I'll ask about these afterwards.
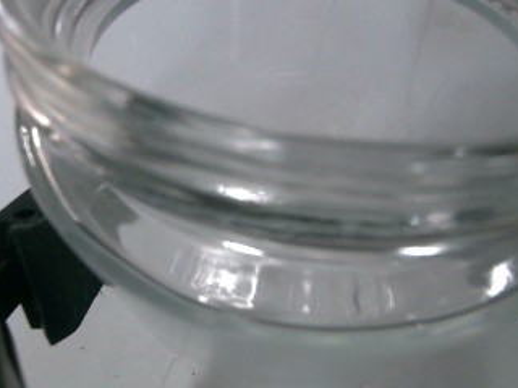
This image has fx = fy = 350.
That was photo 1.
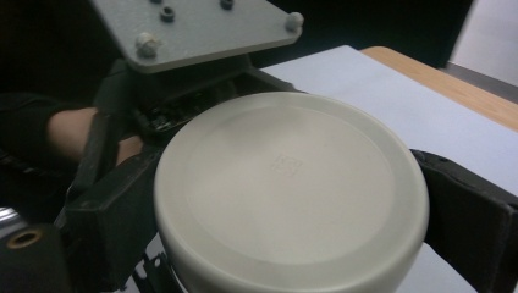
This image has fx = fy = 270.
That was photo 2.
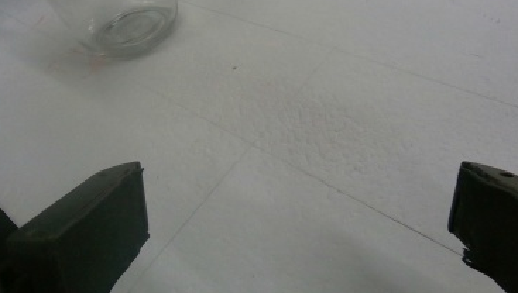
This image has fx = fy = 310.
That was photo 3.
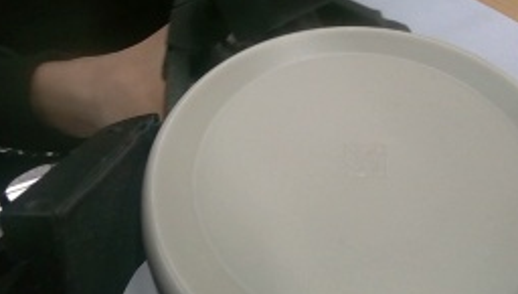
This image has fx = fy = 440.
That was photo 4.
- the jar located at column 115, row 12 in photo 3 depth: 284 millimetres
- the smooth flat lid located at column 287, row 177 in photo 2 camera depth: 74 millimetres
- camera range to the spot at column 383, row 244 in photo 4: 65 millimetres
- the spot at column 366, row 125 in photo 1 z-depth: 254 millimetres
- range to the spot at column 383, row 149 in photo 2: 81 millimetres
